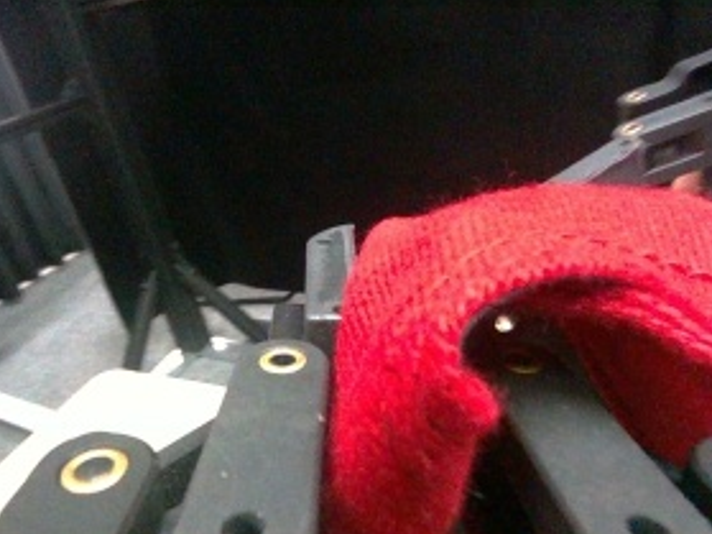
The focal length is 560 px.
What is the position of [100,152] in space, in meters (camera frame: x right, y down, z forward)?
(-0.637, -0.287, 1.332)

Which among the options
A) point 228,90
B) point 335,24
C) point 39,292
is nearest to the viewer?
point 335,24

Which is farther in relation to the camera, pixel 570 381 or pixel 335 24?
pixel 335 24

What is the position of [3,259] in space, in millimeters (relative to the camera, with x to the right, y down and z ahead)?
(-1413, -31, 2116)

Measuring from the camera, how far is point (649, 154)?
0.565 feet

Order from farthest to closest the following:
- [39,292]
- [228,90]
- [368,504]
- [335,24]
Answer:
[39,292], [228,90], [335,24], [368,504]

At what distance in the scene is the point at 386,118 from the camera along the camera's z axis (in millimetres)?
1200

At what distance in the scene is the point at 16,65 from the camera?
3.863 ft

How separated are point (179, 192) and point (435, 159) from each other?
0.75 metres

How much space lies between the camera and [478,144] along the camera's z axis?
3.789ft

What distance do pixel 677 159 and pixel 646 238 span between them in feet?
0.41

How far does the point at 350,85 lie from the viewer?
118.1cm

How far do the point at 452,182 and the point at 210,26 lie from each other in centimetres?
64.7

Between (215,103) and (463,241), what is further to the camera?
(215,103)

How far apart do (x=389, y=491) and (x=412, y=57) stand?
1.13 meters

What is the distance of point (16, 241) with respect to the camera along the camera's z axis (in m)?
2.17

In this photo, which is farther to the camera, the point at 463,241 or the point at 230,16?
the point at 230,16

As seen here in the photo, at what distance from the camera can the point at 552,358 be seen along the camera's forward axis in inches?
3.14

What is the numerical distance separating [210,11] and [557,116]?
0.77 metres

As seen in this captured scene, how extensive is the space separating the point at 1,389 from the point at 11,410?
190 mm

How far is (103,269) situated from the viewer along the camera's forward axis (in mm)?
1444

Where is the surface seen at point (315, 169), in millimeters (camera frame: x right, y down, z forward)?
(-102, -237, 1342)

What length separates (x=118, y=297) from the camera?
1492mm
